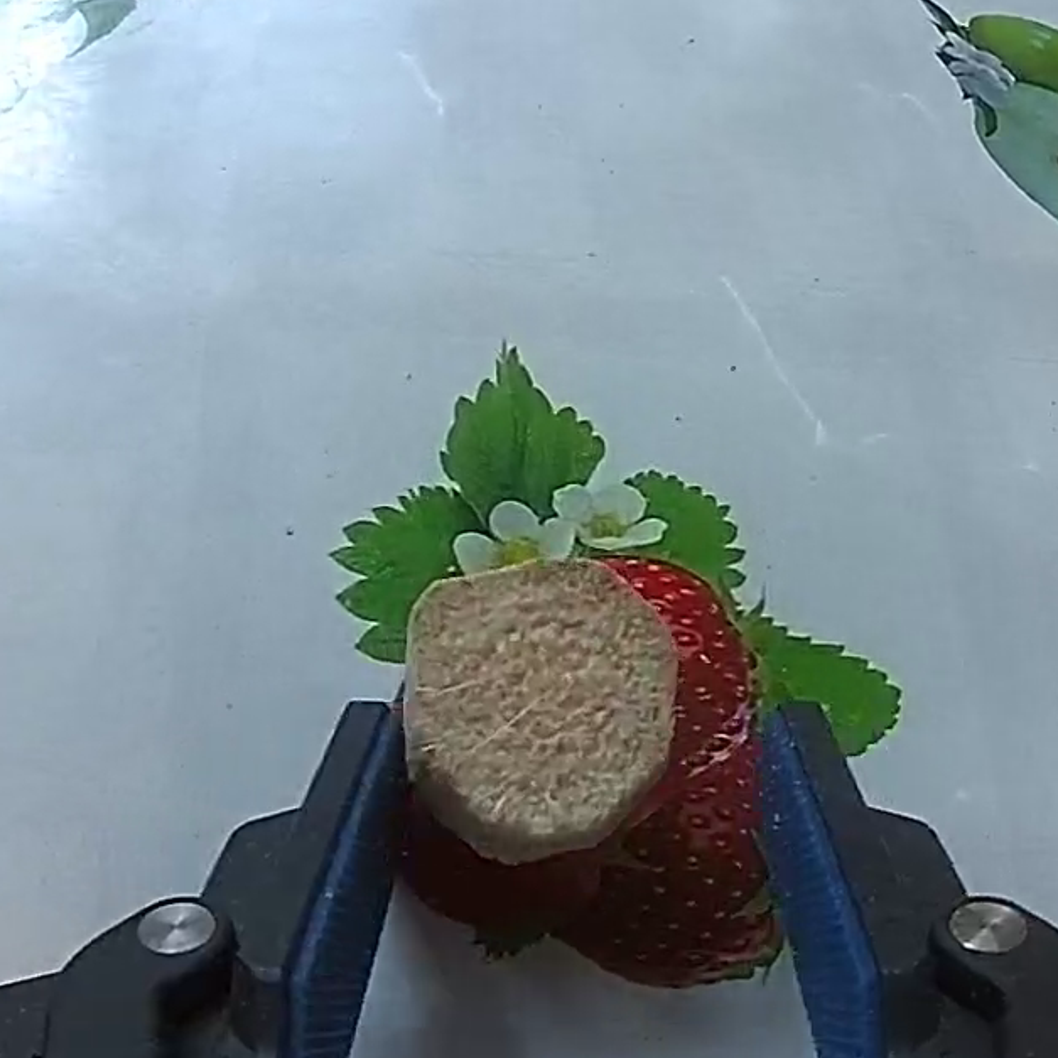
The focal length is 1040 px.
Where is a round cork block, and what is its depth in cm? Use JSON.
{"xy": [542, 675], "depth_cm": 11.1}
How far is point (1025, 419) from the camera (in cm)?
17.8
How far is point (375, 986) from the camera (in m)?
0.115
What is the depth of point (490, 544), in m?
0.148
